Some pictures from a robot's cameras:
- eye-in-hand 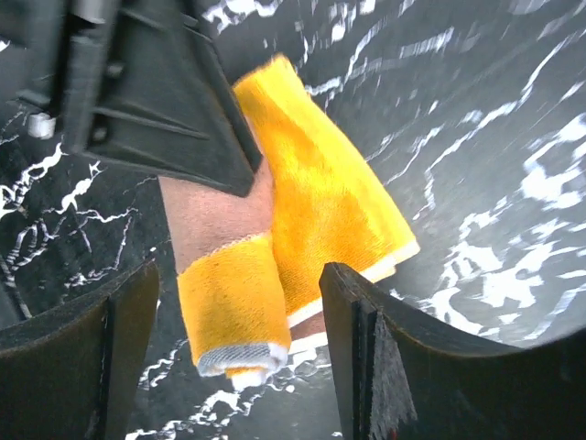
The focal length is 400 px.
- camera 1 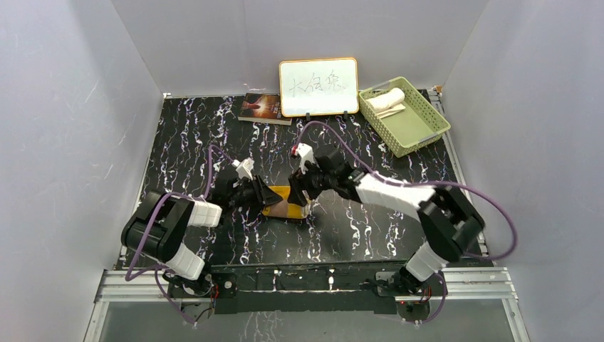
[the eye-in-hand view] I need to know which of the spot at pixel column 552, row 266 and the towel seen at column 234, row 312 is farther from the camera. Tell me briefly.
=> The spot at pixel column 552, row 266 is farther.
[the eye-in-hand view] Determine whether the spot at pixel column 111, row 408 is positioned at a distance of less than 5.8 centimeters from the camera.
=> No.
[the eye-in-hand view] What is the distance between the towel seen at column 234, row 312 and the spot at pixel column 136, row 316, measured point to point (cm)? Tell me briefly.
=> 6.1 centimeters or so.
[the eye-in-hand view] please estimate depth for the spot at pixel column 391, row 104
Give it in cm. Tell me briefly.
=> Depth: 22.2 centimeters.
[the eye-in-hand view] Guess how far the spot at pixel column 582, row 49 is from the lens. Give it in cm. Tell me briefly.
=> It's roughly 20.4 centimeters from the lens.
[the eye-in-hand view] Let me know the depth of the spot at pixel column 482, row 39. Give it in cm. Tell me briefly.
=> Close to 21.3 centimeters.
